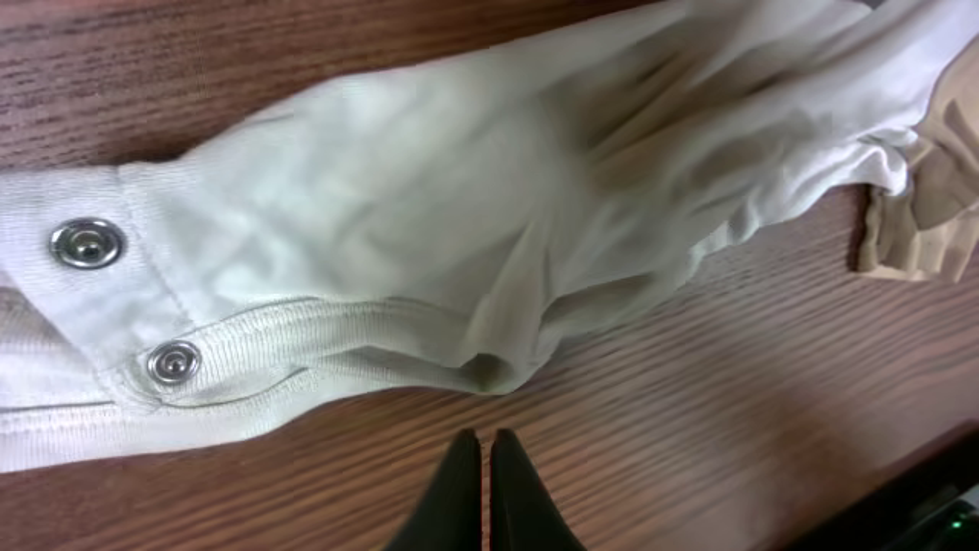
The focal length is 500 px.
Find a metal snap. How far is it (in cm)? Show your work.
Position in the image: (86, 238)
Edge pixels: (86, 219), (86, 268)
Size in the image = 268 - 219 = 49 px
Real size ≈ 1.1 cm
Depth = focal length * real size / size in the image = 500 * 1.1 / 49 = 11.2 cm
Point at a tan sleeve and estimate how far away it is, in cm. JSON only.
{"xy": [923, 222], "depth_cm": 22.1}
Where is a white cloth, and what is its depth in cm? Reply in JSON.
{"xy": [456, 208], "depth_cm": 13.8}
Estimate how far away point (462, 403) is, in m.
0.168
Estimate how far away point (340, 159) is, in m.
0.119
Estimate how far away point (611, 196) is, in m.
0.153
